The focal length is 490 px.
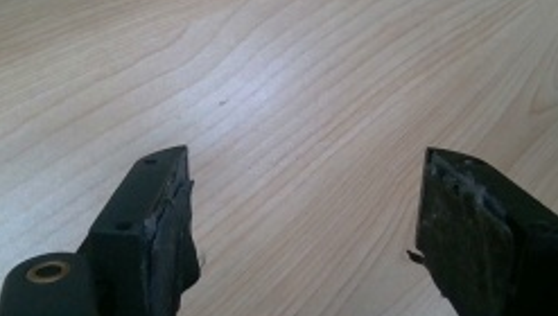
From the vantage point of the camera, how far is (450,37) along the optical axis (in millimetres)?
267

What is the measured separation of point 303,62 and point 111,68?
3.28 inches

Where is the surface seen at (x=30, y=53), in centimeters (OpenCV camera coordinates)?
(-8.9, -3.8, 17.3)

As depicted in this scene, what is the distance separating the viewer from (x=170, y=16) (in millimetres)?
203

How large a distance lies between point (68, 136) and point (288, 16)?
11.4cm

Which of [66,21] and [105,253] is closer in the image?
[105,253]

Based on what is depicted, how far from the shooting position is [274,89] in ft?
0.685

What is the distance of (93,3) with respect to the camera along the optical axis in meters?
0.192

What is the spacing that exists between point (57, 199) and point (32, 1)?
7.9 cm

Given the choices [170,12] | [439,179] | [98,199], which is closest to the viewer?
[439,179]

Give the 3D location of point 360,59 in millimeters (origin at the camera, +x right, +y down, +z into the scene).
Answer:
(38, -46, 235)

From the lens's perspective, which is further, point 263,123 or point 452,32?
point 452,32

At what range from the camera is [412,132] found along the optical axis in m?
0.230

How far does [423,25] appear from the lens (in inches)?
10.34

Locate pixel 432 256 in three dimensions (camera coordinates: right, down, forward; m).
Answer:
(0.032, 0.020, 0.102)

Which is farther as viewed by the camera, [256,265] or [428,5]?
[428,5]

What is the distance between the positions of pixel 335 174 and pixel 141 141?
79 millimetres

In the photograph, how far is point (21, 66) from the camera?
6.69 inches

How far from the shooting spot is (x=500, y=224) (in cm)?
7.8

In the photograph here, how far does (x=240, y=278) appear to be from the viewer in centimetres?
17.0

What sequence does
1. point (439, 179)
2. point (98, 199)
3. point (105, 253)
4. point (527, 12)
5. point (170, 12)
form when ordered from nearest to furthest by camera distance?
point (105, 253) < point (439, 179) < point (98, 199) < point (170, 12) < point (527, 12)

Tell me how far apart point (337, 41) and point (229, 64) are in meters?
0.058
